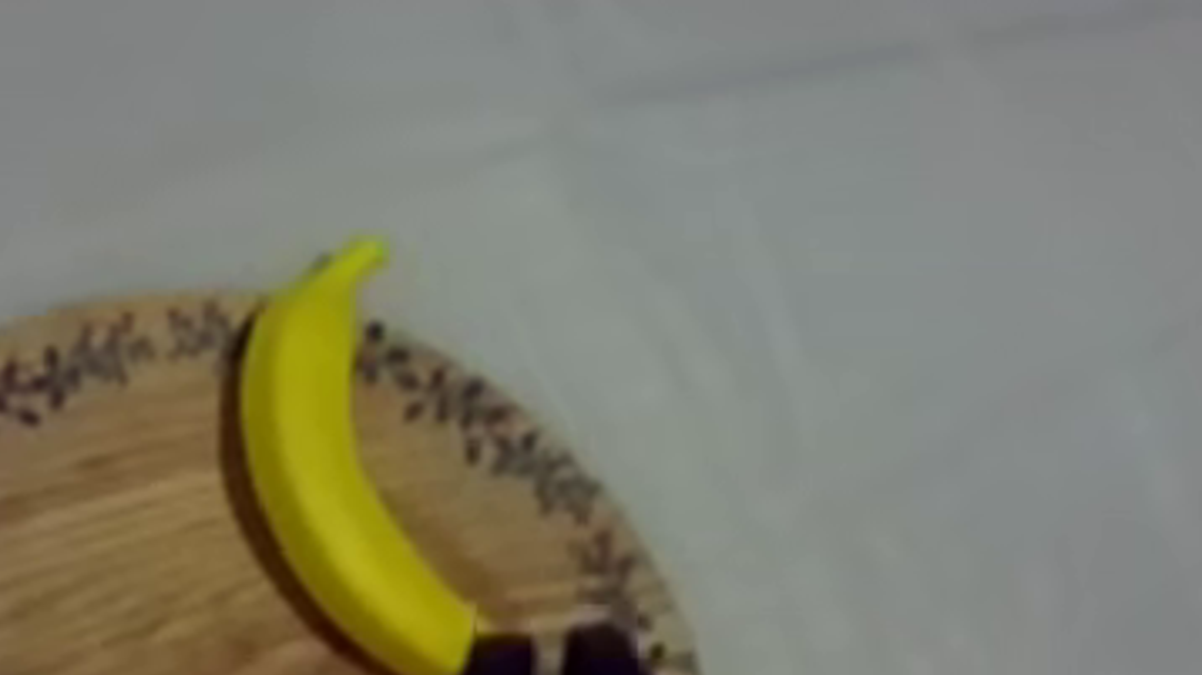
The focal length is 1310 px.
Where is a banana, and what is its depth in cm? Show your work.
Pixel: (377, 589)
Edges: (296, 282), (394, 673)
Span in pixels = √((394 − 296)² + (673 − 282)²) = 403 px
Actual span ≈ 12.7 cm
Depth = focal length × actual span ÷ span in pixels = 1310 × 12.7 ÷ 403 = 41.3 cm
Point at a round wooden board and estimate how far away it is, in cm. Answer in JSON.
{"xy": [25, 639], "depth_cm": 36.6}
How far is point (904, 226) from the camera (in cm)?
55.2
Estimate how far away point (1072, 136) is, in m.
0.618
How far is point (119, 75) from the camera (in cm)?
44.9
